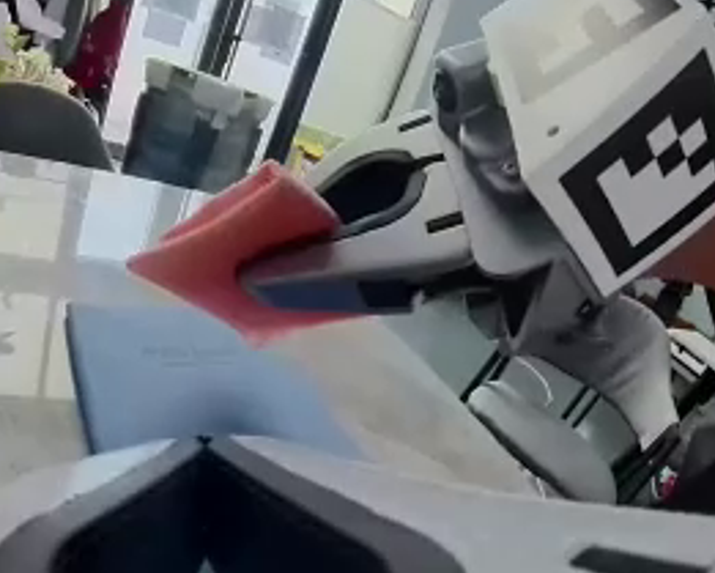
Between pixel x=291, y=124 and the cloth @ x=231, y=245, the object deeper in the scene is pixel x=291, y=124.
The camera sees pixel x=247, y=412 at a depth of 23.6 centimeters.
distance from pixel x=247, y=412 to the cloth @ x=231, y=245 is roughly 11.5 centimeters
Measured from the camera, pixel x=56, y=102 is 54.6 centimeters away.
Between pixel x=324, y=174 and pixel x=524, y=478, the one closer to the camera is pixel x=324, y=174.
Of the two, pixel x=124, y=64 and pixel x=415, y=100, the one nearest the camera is pixel x=124, y=64.
